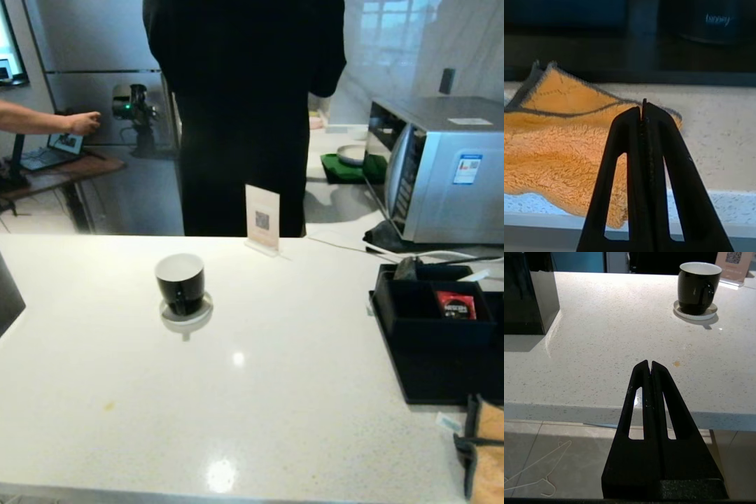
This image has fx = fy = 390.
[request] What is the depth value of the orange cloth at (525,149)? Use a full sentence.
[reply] The distance between the camera and the orange cloth at (525,149) comes out to 27.3 cm.
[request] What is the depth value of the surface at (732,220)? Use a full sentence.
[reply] The distance between the camera and the surface at (732,220) comes out to 31.1 cm.
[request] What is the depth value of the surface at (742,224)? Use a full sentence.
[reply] The distance between the camera and the surface at (742,224) comes out to 31.4 cm.
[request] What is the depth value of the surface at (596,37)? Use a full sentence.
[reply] The distance between the camera and the surface at (596,37) comes out to 43.7 cm.
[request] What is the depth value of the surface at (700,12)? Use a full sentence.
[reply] The distance between the camera and the surface at (700,12) comes out to 41.9 cm.
